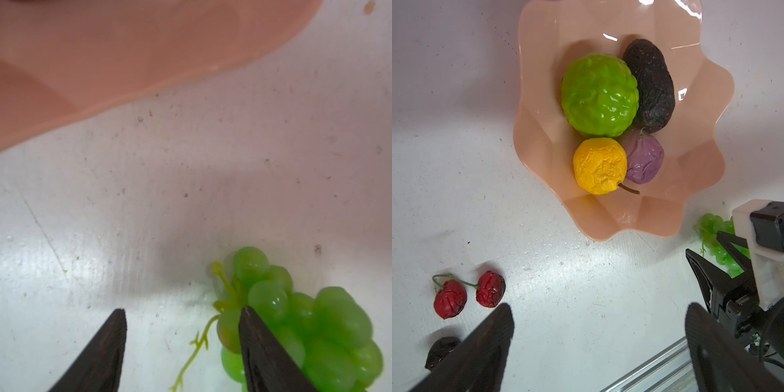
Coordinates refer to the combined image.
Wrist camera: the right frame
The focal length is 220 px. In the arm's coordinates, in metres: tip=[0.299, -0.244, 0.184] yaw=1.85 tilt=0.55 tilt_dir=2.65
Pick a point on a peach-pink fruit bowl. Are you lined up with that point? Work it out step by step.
Peach-pink fruit bowl: pixel (541, 142)
Going straight down, the gripper lands at: (535, 229)
Gap right in the image ≈ 0.002 m
Gap up in the image ≈ 0.086 m
Image right, in the arm's axes = (cos(yaw), sin(yaw)) = (cos(1.85), sin(1.85)) = (-0.276, 0.961)
Image up, in the arm's axes = (-sin(yaw), cos(yaw)) = (-0.961, -0.276)
Move = gap right × image right + gap up × image up = 0.002 × (-0.276, 0.961) + 0.086 × (-0.961, -0.276) = (-0.083, -0.022) m
Target = tip + move = (0.299, -0.244) + (-0.083, -0.022) = (0.216, -0.266) m
Distance to move = √((-0.083)² + (-0.022)²) = 0.086 m
Lined up (within 0.02 m)? 0.086 ≥ 0.02, so no
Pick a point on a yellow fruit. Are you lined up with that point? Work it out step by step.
Yellow fruit: pixel (598, 166)
Going straight down, the gripper lands at: (535, 229)
Gap right in the image ≈ 0.047 m
Gap up in the image ≈ 0.066 m
Image right, in the arm's axes = (cos(yaw), sin(yaw)) = (cos(1.85), sin(1.85)) = (-0.276, 0.961)
Image up, in the arm's axes = (-sin(yaw), cos(yaw)) = (-0.961, -0.276)
Move = gap right × image right + gap up × image up = 0.047 × (-0.276, 0.961) + 0.066 × (-0.961, -0.276) = (-0.076, 0.027) m
Target = tip + move = (0.299, -0.244) + (-0.076, 0.027) = (0.223, -0.217) m
Distance to move = √((-0.076)² + 0.027²) = 0.081 m
Lined up (within 0.02 m)? 0.081 ≥ 0.02, so no
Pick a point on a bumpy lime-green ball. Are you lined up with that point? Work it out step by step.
Bumpy lime-green ball: pixel (598, 95)
Going straight down, the gripper lands at: (535, 229)
Gap right in the image ≈ 0.045 m
Gap up in the image ≈ 0.121 m
Image right, in the arm's axes = (cos(yaw), sin(yaw)) = (cos(1.85), sin(1.85)) = (-0.276, 0.961)
Image up, in the arm's axes = (-sin(yaw), cos(yaw)) = (-0.961, -0.276)
Move = gap right × image right + gap up × image up = 0.045 × (-0.276, 0.961) + 0.121 × (-0.961, -0.276) = (-0.129, 0.010) m
Target = tip + move = (0.299, -0.244) + (-0.129, 0.010) = (0.170, -0.234) m
Distance to move = √((-0.129)² + 0.010²) = 0.129 m
Lined up (within 0.02 m)? 0.129 ≥ 0.02, so no
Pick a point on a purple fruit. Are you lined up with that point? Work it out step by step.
Purple fruit: pixel (644, 159)
Going straight down, the gripper lands at: (535, 229)
Gap right in the image ≈ 0.103 m
Gap up in the image ≈ 0.073 m
Image right, in the arm's axes = (cos(yaw), sin(yaw)) = (cos(1.85), sin(1.85)) = (-0.276, 0.961)
Image up, in the arm's axes = (-sin(yaw), cos(yaw)) = (-0.961, -0.276)
Move = gap right × image right + gap up × image up = 0.103 × (-0.276, 0.961) + 0.073 × (-0.961, -0.276) = (-0.099, 0.079) m
Target = tip + move = (0.299, -0.244) + (-0.099, 0.079) = (0.200, -0.165) m
Distance to move = √((-0.099)² + 0.079²) = 0.127 m
Lined up (within 0.02 m)? 0.127 ≥ 0.02, so no
